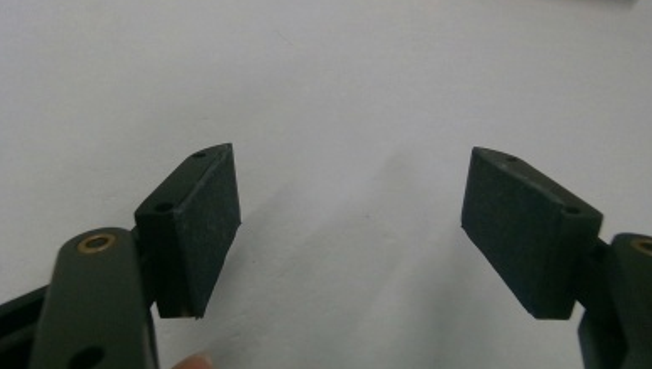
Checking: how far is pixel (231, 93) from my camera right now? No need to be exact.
about 6 inches
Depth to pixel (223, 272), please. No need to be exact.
about 4 inches
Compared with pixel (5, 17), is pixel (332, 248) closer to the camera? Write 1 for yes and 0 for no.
1
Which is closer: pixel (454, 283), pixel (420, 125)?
pixel (454, 283)
